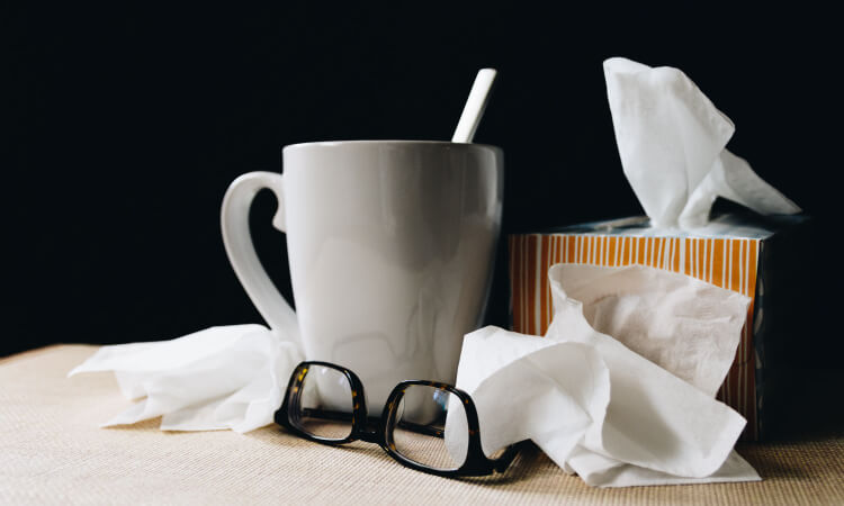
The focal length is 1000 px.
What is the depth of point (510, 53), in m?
0.583
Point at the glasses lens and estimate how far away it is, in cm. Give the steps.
Position in the image: (431, 427)
Edge pixels: (409, 387), (452, 469)
Apparent span = sqrt((452 - 409)^2 + (469 - 387)^2) = 93 px
Physical span: about 4.2 cm
Depth = focal length * physical span / apparent span = 1000 * 4.2 / 93 = 45.2 cm
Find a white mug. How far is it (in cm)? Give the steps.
Position in the image: (377, 253)
Edge pixels: (226, 246), (494, 258)
Apparent span = sqrt((494 - 226)^2 + (258 - 246)^2) = 268 px
Physical span: about 12.3 cm
Depth = focal length * physical span / apparent span = 1000 * 12.3 / 268 = 45.9 cm
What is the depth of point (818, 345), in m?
0.580
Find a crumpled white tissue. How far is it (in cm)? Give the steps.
Position in the image: (614, 379)
Edge pixels: (457, 383), (723, 377)
Apparent span = sqrt((723 - 457)^2 + (383 - 377)^2) = 266 px
Physical span: about 10.9 cm
Depth = focal length * physical span / apparent span = 1000 * 10.9 / 266 = 41.0 cm
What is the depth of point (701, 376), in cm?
41.8
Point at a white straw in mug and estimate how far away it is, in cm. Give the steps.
Position in the image: (474, 106)
Edge pixels: (459, 142), (490, 69)
Apparent span = sqrt((490 - 459)^2 + (142 - 69)^2) = 79 px
Physical span: about 3.9 cm
Depth = focal length * physical span / apparent span = 1000 * 3.9 / 79 = 49.4 cm
